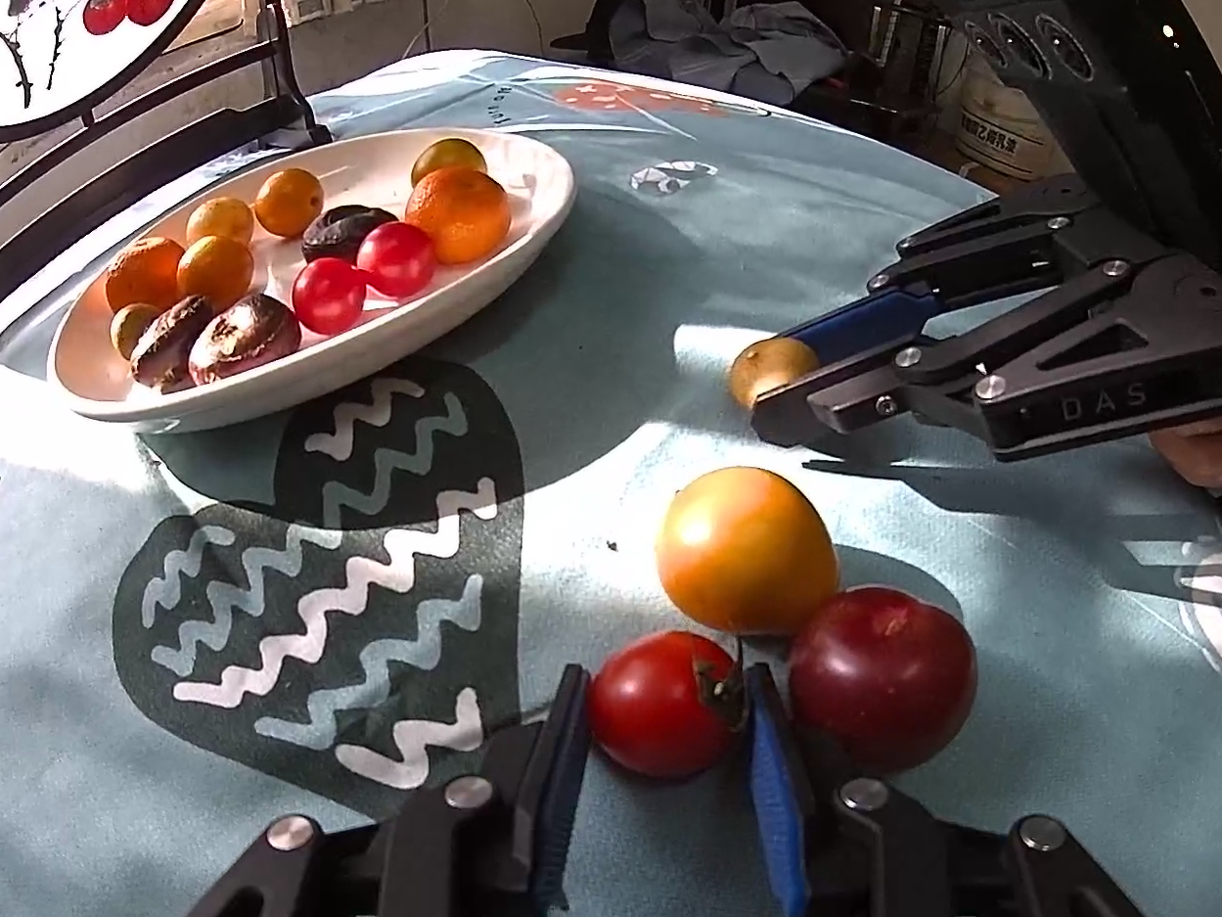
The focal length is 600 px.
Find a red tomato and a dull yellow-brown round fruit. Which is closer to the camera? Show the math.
Red tomato: pixel (655, 711), depth: about 10.4 cm
Dull yellow-brown round fruit: pixel (769, 363), depth: about 16.5 cm
Comparison: 10.4 < 16.5
Closer: red tomato
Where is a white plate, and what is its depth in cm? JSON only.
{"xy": [367, 168], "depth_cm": 28.1}
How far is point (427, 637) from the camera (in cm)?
13.5
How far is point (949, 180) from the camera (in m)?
0.359
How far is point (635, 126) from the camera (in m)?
0.333
